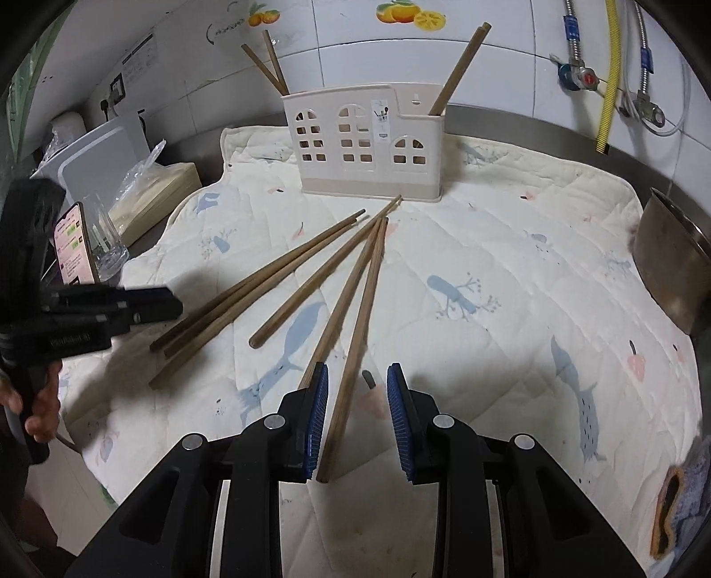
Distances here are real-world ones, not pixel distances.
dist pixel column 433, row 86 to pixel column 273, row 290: 29.5 centimeters
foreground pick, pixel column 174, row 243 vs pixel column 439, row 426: pixel column 439, row 426
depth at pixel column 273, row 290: 22.5 centimeters
